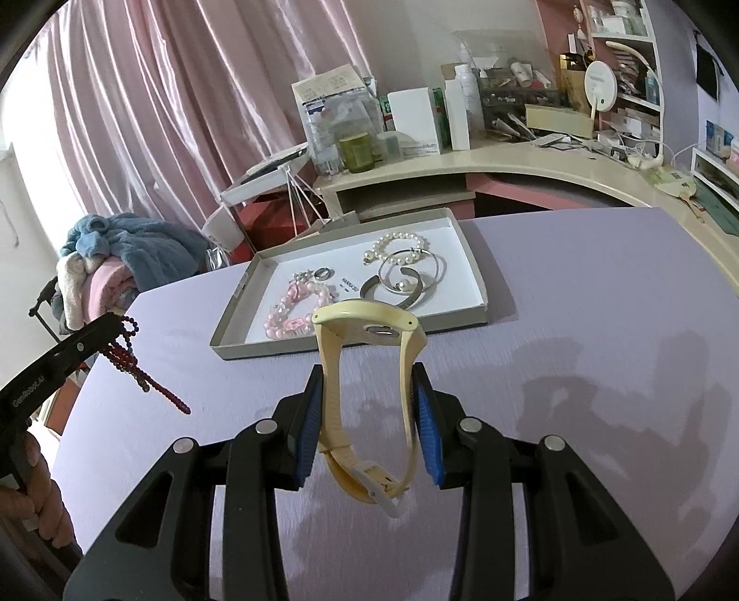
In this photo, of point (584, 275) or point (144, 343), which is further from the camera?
point (144, 343)

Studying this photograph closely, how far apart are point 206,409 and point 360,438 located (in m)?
0.179

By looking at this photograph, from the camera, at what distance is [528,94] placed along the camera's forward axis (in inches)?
25.20

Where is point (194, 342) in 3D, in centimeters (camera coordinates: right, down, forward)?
(-24.8, 6.0, 34.8)

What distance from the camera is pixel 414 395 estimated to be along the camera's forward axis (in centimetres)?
10.6

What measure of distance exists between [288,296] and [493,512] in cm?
32.9

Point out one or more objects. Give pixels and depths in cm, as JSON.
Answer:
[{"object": "cream yellow watch", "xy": [369, 370], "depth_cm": 24.7}]

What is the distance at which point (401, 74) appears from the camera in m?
0.761

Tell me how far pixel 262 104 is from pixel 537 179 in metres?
0.890

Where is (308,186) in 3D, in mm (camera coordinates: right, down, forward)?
(-145, -274, 637)

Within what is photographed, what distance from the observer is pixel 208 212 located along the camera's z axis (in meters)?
1.037

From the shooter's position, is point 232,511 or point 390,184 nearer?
point 232,511

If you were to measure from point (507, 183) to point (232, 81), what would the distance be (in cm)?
96.6

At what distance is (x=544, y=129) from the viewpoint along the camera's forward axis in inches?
24.18

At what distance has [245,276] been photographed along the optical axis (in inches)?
15.04

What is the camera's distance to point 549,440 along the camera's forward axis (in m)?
0.062

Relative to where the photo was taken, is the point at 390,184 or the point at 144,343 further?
the point at 390,184

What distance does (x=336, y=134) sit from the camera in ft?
2.129
